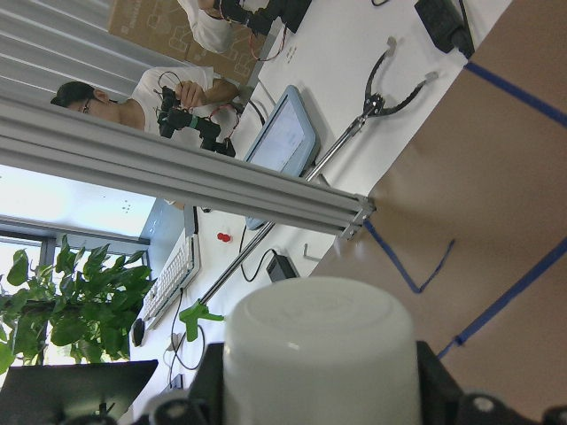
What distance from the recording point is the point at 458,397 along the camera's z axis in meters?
0.113

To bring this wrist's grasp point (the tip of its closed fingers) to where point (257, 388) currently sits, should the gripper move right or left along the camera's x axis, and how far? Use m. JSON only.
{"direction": "left", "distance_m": 0.019}

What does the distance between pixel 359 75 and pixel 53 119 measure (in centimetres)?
58.2

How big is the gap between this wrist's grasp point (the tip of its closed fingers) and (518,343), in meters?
0.335

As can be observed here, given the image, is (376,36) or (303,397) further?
(376,36)

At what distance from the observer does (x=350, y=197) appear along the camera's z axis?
1.906 ft

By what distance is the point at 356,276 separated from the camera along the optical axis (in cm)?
60.2

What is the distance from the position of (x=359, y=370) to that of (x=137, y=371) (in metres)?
1.032

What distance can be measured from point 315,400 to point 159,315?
1436 millimetres

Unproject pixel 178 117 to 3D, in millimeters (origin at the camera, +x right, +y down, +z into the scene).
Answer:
(-292, -260, 1126)

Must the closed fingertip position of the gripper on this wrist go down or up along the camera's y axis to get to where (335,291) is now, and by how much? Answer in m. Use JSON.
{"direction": "up", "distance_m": 0.031}

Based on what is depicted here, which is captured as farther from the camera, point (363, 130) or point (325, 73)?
point (325, 73)

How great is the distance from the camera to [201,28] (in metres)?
1.368

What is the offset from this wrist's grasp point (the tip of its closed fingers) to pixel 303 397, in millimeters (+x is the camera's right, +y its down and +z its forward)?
(-7, -11, -57)

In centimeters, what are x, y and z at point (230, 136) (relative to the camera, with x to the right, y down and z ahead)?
(-16.6, -23.0, 125.2)

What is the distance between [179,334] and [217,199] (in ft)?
2.999

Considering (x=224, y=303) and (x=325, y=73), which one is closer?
(x=325, y=73)

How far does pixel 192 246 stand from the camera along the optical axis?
128.5 cm

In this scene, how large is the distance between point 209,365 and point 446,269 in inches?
16.22

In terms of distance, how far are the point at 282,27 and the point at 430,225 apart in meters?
0.800

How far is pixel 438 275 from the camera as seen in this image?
1.614 feet

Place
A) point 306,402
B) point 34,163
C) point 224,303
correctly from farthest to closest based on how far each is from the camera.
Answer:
1. point 224,303
2. point 34,163
3. point 306,402

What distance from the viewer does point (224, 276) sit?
3.070 feet

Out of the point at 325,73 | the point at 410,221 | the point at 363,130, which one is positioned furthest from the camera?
the point at 325,73

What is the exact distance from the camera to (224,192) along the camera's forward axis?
483 millimetres

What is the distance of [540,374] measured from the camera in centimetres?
38.3

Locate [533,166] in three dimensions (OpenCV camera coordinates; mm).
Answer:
(257, -47, 425)
